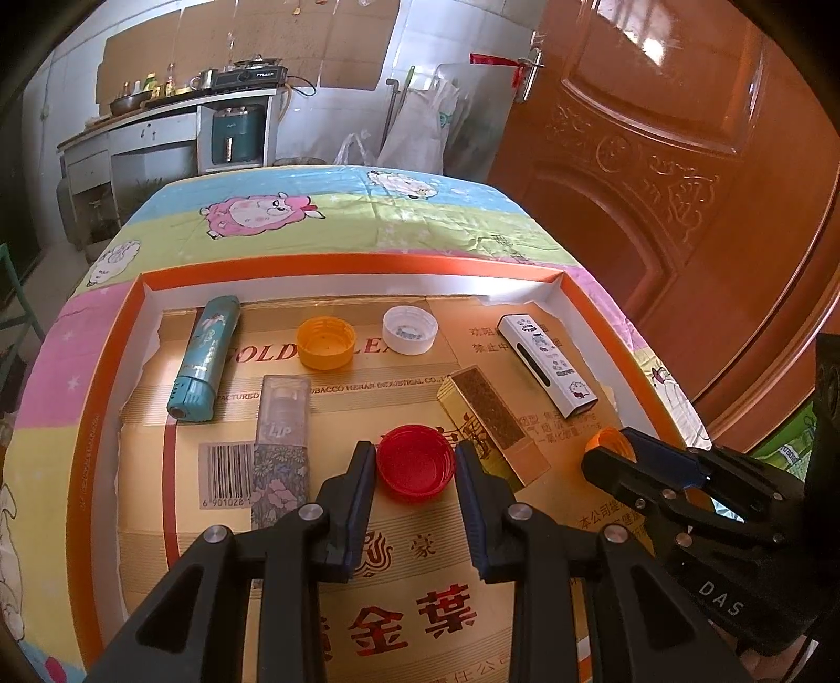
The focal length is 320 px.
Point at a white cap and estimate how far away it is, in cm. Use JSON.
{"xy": [411, 330], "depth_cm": 17.4}
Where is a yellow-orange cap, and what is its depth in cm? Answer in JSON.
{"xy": [326, 344], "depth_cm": 15.7}
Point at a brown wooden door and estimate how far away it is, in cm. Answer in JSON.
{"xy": [656, 184], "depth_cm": 38.9}
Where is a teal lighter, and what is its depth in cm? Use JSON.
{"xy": [204, 358], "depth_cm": 12.7}
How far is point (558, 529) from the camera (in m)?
0.070
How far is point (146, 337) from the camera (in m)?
0.136
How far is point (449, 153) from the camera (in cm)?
124.6
